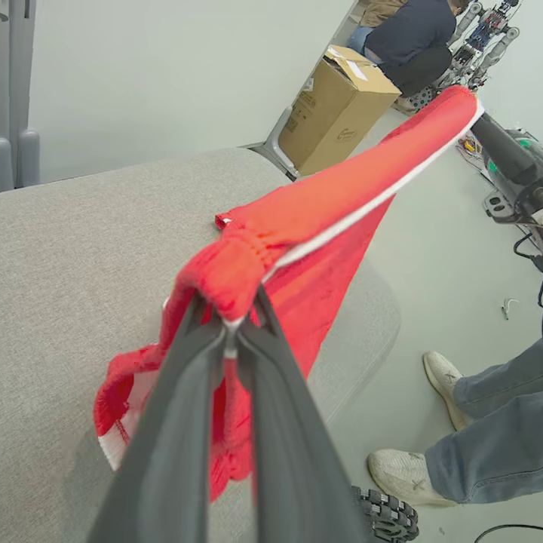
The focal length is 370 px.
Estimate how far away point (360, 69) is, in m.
1.220
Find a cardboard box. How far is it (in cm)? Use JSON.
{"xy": [336, 113], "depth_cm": 119.3}
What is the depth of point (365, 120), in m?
1.298
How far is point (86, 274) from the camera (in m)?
0.420
